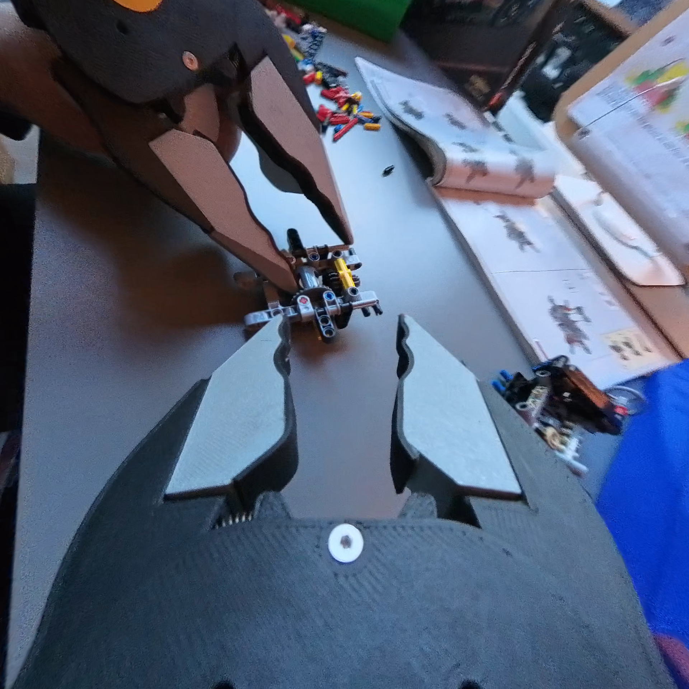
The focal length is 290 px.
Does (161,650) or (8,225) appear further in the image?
(8,225)

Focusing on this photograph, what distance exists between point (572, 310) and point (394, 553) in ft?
1.171

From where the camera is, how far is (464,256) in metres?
0.295

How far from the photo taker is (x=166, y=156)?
128mm

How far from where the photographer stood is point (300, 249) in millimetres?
192

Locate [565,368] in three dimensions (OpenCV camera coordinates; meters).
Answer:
(0.145, 0.016, 0.190)

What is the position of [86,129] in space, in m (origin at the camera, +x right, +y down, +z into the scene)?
(-0.134, -0.112, 0.150)

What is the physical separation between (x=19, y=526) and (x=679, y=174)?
24.19 inches

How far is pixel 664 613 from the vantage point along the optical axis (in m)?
0.123

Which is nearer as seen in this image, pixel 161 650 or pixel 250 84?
pixel 161 650

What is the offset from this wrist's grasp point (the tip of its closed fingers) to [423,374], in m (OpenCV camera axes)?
(0.027, 0.024, -0.058)

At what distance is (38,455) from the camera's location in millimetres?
122

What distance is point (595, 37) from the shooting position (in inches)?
59.56

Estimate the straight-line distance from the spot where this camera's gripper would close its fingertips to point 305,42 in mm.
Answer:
451

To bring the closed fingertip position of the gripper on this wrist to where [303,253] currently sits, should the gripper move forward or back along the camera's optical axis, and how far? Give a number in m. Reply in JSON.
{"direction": "forward", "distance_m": 0.038}

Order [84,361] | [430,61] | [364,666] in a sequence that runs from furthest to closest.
[430,61], [84,361], [364,666]

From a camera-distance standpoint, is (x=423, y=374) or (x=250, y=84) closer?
(x=423, y=374)

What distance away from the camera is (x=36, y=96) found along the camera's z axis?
14.0cm

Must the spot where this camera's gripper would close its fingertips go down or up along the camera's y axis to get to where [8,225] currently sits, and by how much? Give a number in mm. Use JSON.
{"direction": "up", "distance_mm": 89}

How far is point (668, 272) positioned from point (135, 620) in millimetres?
700

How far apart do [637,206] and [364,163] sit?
0.335 metres

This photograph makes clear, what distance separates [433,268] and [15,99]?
11.10 inches

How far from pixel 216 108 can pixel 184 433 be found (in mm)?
171

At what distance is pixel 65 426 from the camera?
129 millimetres

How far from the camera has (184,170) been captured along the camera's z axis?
13.2 cm

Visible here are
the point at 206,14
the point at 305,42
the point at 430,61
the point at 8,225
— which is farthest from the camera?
the point at 430,61

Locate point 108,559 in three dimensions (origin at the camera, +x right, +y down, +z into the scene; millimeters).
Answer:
(-41, 38, 51)
